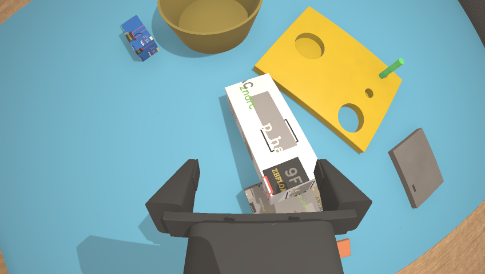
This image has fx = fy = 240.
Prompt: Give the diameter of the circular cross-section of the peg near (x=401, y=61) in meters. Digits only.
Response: 0.010

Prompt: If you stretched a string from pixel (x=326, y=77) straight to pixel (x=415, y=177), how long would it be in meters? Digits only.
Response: 0.219

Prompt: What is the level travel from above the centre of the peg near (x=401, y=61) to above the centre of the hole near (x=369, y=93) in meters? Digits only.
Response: 0.044

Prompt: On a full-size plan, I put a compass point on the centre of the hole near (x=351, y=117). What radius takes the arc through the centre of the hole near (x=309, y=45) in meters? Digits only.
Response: 0.126

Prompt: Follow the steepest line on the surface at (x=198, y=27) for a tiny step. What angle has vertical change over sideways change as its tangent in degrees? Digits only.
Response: 0

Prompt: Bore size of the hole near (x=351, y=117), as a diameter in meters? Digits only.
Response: 0.044

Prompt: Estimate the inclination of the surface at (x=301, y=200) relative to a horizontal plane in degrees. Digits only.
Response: 0

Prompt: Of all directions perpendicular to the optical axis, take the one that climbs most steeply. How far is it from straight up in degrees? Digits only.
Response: 81

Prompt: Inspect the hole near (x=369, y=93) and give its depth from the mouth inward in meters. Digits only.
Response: 0.016

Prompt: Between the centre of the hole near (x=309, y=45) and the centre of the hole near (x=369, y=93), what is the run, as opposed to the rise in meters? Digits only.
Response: 0.118

